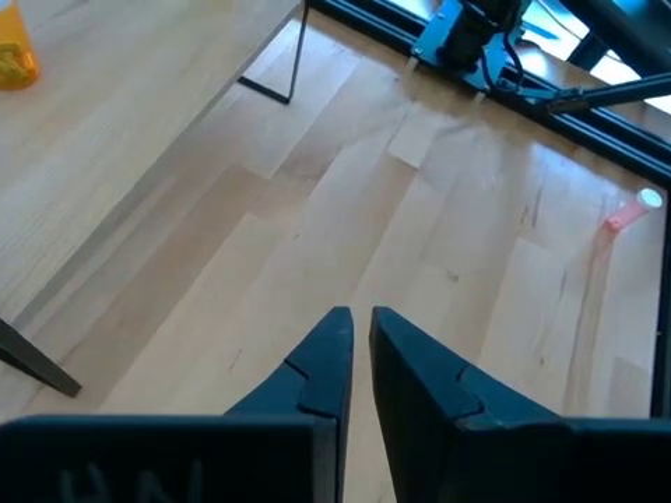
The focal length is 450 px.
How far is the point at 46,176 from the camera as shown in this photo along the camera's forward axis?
28.4 centimetres

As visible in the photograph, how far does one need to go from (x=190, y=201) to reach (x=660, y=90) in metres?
0.55

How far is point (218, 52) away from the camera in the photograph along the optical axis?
0.37 meters

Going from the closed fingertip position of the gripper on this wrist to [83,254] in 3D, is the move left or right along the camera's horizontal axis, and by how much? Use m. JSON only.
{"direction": "left", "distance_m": 0.162}

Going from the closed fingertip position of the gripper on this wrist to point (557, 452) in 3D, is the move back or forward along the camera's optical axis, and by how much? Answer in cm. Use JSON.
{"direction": "back", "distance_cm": 7.2}

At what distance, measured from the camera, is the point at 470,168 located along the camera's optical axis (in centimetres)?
58.4

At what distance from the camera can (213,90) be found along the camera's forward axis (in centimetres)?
35.2

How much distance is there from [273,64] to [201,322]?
363 mm

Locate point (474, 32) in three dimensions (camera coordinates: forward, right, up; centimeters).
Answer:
(60.6, 18.3, 28.9)

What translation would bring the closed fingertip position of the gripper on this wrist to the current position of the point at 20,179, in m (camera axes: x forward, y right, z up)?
(0.169, -0.207, 0.066)

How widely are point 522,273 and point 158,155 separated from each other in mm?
406

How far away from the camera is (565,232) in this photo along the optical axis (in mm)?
567

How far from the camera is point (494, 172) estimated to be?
1.938ft

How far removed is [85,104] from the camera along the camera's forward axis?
0.32 m

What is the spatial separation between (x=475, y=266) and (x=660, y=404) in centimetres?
23.1

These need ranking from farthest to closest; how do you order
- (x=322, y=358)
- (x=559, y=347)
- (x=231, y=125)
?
(x=231, y=125) > (x=559, y=347) > (x=322, y=358)

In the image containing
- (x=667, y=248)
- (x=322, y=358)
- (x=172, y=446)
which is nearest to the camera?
(x=172, y=446)

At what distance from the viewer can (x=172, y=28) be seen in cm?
37.4

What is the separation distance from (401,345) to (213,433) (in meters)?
0.05

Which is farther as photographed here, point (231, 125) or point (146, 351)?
point (231, 125)

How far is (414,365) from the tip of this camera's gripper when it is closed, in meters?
0.04

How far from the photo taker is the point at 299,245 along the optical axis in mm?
473

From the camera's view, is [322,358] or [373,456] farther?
[373,456]

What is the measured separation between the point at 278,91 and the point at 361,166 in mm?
148

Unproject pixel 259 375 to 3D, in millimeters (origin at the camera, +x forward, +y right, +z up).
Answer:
(400, -68, -110)

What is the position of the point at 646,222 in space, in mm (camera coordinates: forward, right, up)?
(609, 409, 38)

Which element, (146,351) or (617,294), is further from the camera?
(617,294)
